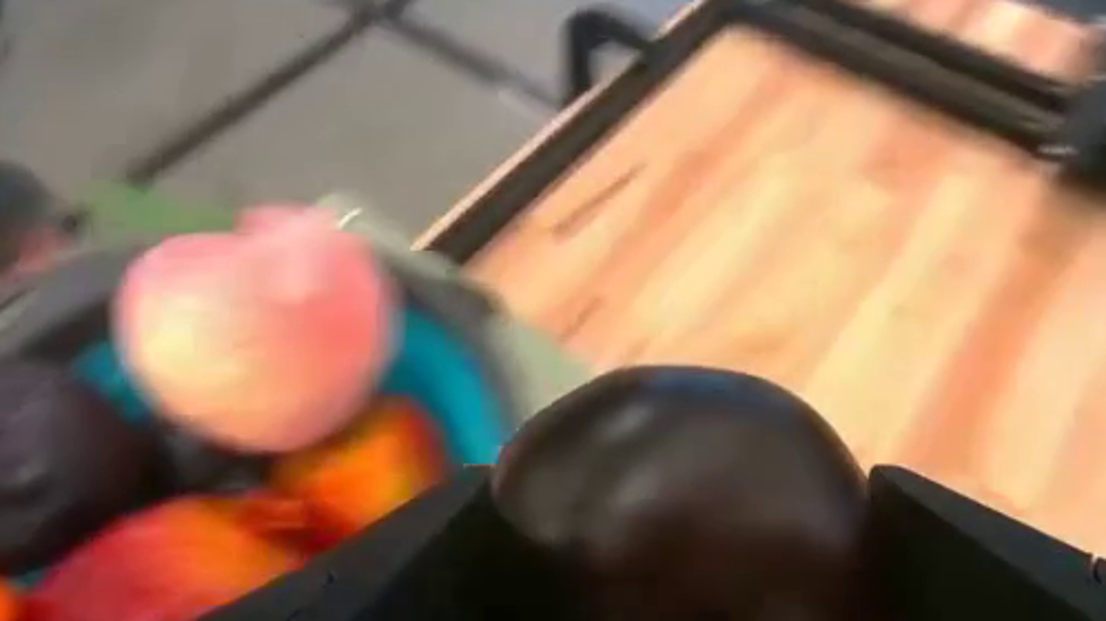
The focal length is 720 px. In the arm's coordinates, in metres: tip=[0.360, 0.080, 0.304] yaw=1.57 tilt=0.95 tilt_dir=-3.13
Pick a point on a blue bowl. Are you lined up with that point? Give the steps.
Blue bowl: at (446, 367)
Spot straight below the gripper: (694, 498)
Error right in the image ≈ -0.075 m
Error up in the image ≈ 0.095 m
Image right, in the arm's axes = (cos(yaw), sin(yaw)) = (cos(1.57), sin(1.57)) = (0.001, 1.000)
Image up, in the arm's axes = (-sin(yaw), cos(yaw)) = (-1.000, 0.001)
Move = error right × image right + error up × image up = -0.075 × (0.001, 1.000) + 0.095 × (-1.000, 0.001) = (-0.095, -0.075) m
Goal = tip + move = (0.360, 0.080) + (-0.095, -0.075) = (0.265, 0.005) m
Distance to move = √((-0.095)² + (-0.075)²) = 0.121 m
Lined up (within 0.02 m)? 0.121 ≥ 0.02, so no
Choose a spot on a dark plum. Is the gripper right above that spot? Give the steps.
Dark plum: at (677, 555)
Spot straight below the gripper: (694, 498)
Error right in the image ≈ -0.004 m
Error up in the image ≈ -0.016 m
Image right, in the arm's axes = (cos(yaw), sin(yaw)) = (cos(1.57), sin(1.57)) = (0.001, 1.000)
Image up, in the arm's axes = (-sin(yaw), cos(yaw)) = (-1.000, 0.001)
Move = error right × image right + error up × image up = -0.004 × (0.001, 1.000) + (-0.016) × (-1.000, 0.001) = (0.016, -0.004) m
Goal = tip + move = (0.360, 0.080) + (0.016, -0.004) = (0.376, 0.076) m
Distance to move = √(0.016² + (-0.004)²) = 0.016 m
Lined up (within 0.02 m)? 0.016 < 0.02, so yes
